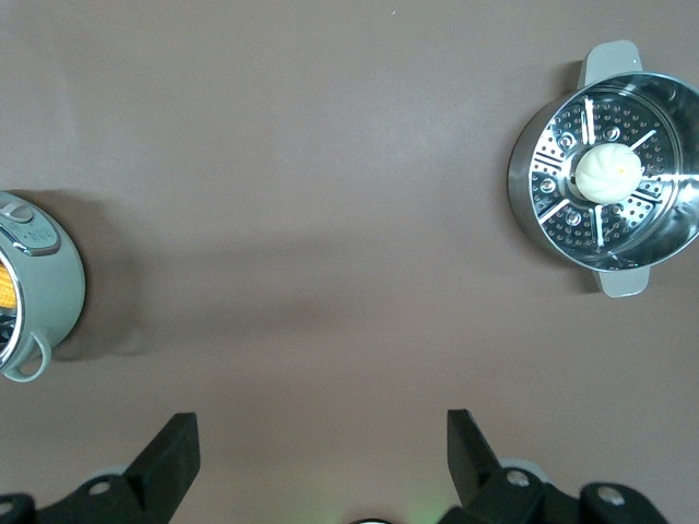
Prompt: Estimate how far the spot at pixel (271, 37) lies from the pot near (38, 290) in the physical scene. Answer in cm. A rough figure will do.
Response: about 44 cm

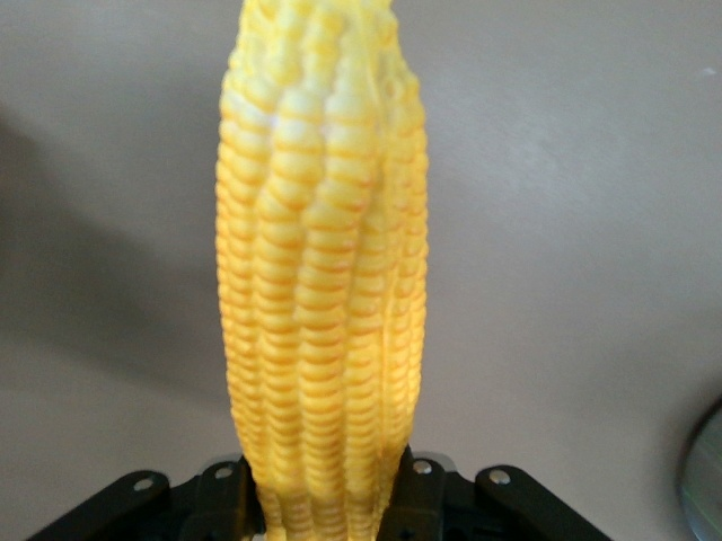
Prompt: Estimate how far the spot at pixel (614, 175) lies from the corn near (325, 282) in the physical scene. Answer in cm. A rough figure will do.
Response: about 30 cm

